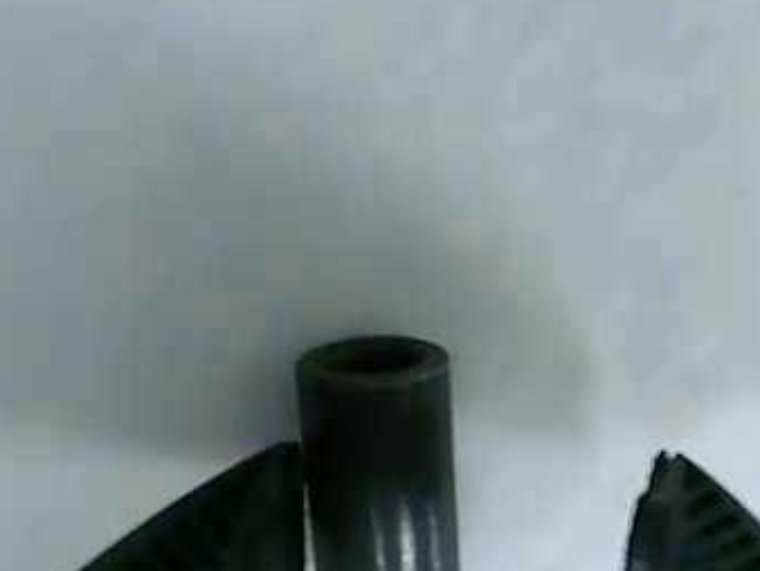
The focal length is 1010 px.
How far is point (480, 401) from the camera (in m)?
0.136
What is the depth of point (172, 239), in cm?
12.4
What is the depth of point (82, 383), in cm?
13.0
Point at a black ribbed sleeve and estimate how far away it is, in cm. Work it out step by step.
Pixel: (381, 493)
Edges: (306, 499), (454, 491)
Size in pixels = √((454 − 306)² + (499 − 491)²) = 148 px
True size ≈ 1.9 cm
Depth = focal length × true size ÷ size in pixels = 1010 × 1.9 ÷ 148 = 13.0 cm
